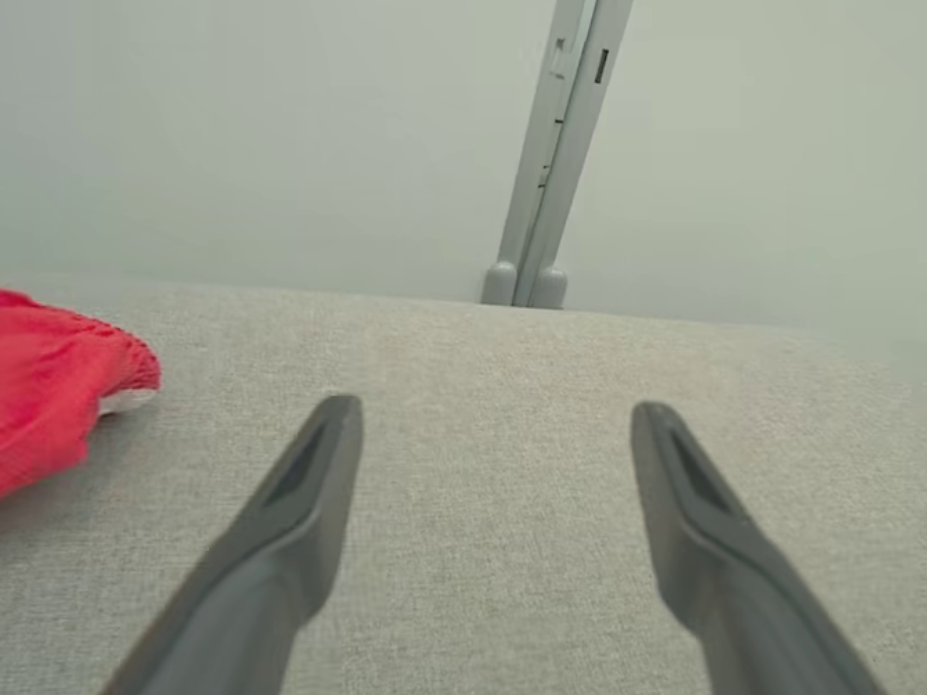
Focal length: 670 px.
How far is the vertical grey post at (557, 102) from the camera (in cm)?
78.8
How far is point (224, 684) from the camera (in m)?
0.063
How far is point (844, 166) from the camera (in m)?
0.866
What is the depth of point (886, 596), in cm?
30.7
